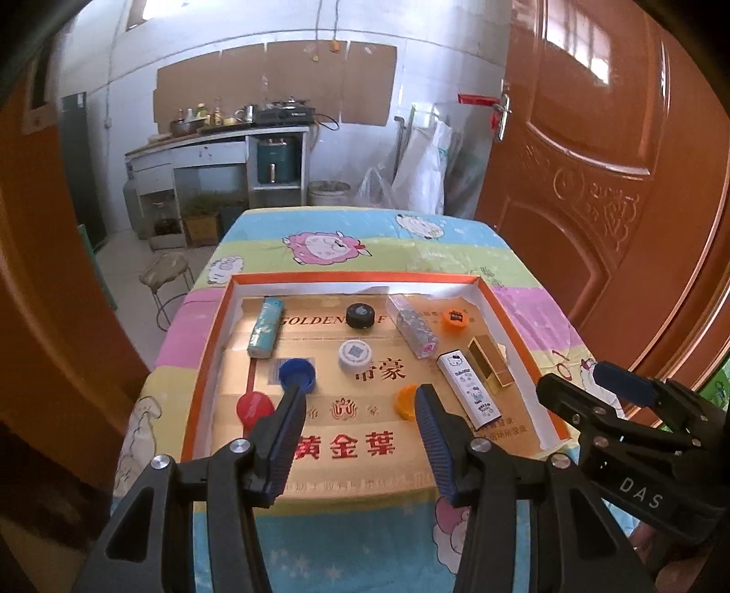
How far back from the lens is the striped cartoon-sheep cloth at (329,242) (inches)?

16.7 inches

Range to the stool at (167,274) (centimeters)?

95.0 centimeters

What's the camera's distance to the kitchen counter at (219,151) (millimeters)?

1205 millimeters

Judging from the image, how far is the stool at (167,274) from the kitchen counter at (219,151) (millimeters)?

790 millimeters

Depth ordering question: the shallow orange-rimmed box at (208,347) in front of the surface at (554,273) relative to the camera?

yes

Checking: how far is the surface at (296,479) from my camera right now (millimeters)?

173 millimeters

